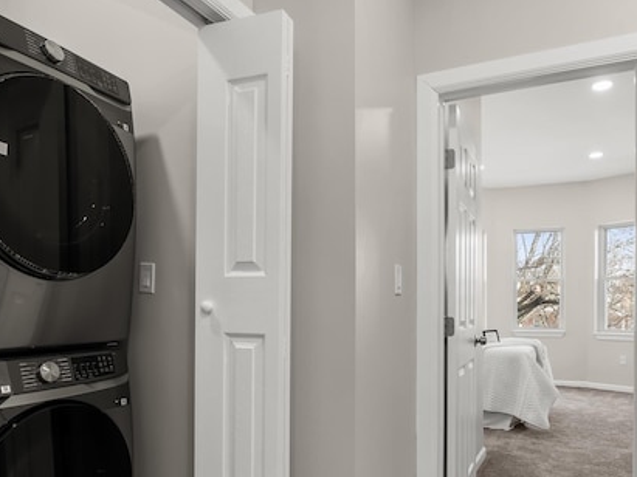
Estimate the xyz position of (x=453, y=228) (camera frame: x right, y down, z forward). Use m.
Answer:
(0.62, -0.04, 2.43)

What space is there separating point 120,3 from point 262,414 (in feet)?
5.62

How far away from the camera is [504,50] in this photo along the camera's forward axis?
7.26ft

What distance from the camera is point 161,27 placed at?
84.5 inches

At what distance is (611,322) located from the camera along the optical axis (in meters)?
6.95

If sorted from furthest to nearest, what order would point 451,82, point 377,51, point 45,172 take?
1. point 451,82
2. point 377,51
3. point 45,172

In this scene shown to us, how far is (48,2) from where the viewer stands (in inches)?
93.3

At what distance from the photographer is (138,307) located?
207 cm

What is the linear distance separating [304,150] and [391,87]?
1.72 ft

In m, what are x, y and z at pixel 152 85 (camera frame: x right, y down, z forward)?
(-0.65, -0.59, 2.15)

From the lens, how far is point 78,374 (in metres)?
1.68

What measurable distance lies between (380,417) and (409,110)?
4.19 feet

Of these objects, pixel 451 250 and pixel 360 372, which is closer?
pixel 360 372

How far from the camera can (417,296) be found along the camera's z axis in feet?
7.34

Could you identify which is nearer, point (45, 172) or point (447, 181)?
point (45, 172)

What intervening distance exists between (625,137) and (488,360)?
111 inches

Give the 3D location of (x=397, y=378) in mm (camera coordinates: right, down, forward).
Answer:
(308, 548, 1995)

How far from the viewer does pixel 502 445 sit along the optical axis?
3978 mm

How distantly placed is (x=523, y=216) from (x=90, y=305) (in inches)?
274

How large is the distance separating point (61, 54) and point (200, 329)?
38.8 inches

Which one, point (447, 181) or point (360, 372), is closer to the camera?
point (360, 372)

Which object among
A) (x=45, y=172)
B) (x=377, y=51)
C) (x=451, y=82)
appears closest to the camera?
(x=45, y=172)

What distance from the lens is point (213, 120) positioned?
1.74 m
